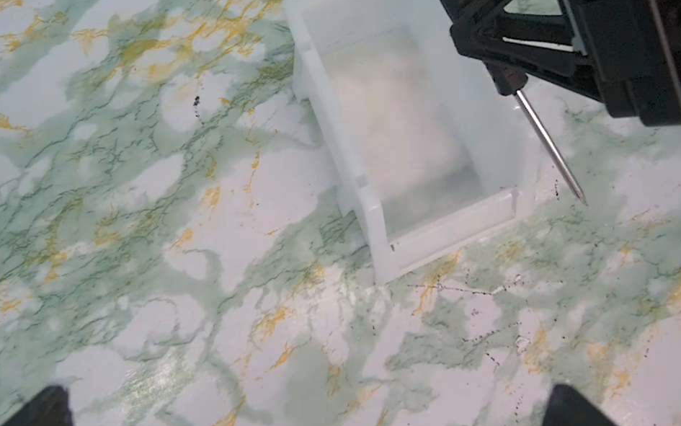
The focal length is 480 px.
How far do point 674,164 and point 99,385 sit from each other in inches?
17.76

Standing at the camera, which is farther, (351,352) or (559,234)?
(559,234)

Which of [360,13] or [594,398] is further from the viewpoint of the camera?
[594,398]

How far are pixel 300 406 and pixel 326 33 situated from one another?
0.240 metres

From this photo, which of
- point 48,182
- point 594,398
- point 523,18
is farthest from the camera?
point 594,398

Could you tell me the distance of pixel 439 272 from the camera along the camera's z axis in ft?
1.201

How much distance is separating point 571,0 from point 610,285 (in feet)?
0.905

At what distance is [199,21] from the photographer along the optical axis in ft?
1.213

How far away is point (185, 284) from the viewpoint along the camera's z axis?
339mm

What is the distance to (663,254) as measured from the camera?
39.3 cm

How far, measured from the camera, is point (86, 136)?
0.343m

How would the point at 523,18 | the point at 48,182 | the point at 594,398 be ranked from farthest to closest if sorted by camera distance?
the point at 594,398 → the point at 48,182 → the point at 523,18

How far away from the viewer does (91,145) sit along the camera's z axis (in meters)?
0.343

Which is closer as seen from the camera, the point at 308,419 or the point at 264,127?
the point at 308,419

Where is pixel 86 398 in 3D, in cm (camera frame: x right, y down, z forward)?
(-16.4, 10.9, 32.0)

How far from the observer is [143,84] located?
1.166ft

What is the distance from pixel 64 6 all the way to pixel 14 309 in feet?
0.713

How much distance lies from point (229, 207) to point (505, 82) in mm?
205

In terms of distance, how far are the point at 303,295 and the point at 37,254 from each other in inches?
7.37

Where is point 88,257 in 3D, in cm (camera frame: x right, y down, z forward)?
(-17.6, 2.8, 33.2)

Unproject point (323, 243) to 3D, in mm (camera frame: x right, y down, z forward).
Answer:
(-12, 18, 357)

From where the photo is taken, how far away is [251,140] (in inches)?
14.24

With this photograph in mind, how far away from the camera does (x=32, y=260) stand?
32.6 centimetres
